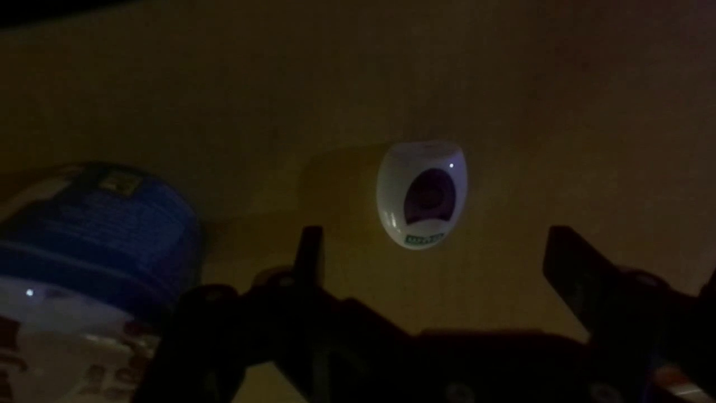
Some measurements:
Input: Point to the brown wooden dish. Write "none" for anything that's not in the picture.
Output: none
Input: How far into the scene is the spot at pixel (477, 109), counting from the camera? I need it in cm.
Output: 18.1 cm.
Input: Estimate how far from the lens the spot at pixel (486, 145) is. I need it in cm.
Output: 19.1 cm.
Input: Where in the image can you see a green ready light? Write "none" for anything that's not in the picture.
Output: none
Input: The spot at pixel (325, 57) and the table at (347, 84): distance? I need it in cm. Write "none" for anything that's not in the picture.
Output: 1.3 cm.
